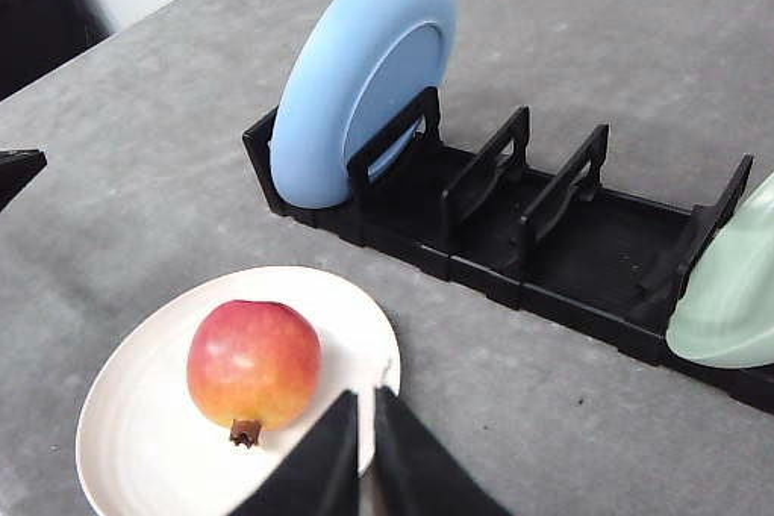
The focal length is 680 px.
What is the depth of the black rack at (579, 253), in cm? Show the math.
Actual size: about 12.2 cm
Edges: (518, 307), (589, 135)
Size in pixels = sqrt((589 - 518)^2 + (307 - 135)^2) = 186 px
Depth = focal length * actual size / size in pixels = 680 * 12.2 / 186 = 44.6 cm
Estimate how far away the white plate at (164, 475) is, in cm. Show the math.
Actual size: about 20.0 cm
Edges: (77, 468), (391, 330)
Size in pixels = sqrt((391 - 77)^2 + (468 - 330)^2) = 343 px
Depth = focal length * actual size / size in pixels = 680 * 20.0 / 343 = 39.7 cm
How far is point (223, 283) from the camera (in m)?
0.487
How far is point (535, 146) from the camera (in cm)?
56.6
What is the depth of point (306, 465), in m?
0.094
